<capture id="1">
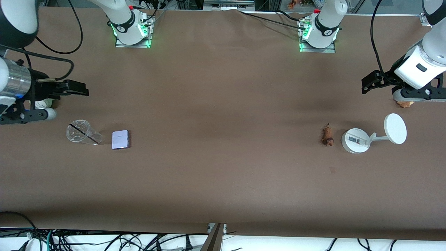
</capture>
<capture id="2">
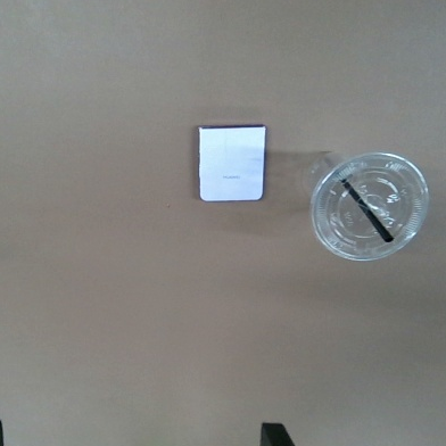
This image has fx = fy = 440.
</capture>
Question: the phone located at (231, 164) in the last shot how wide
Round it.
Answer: About 8 centimetres

